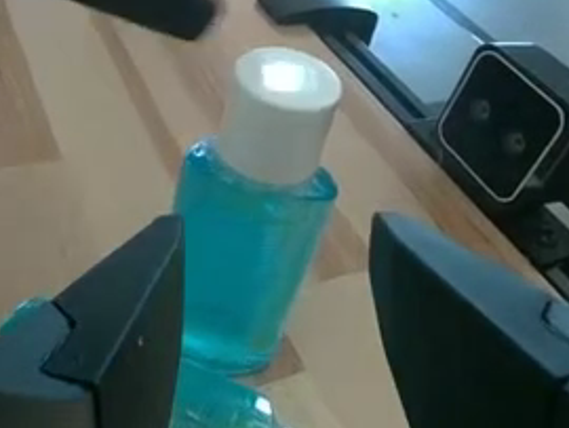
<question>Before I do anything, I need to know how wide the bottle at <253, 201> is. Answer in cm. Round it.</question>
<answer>3</answer>
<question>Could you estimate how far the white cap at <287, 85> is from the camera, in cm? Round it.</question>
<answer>13</answer>
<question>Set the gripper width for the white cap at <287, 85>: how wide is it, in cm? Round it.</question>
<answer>2</answer>
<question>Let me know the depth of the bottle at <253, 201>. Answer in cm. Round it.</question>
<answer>14</answer>
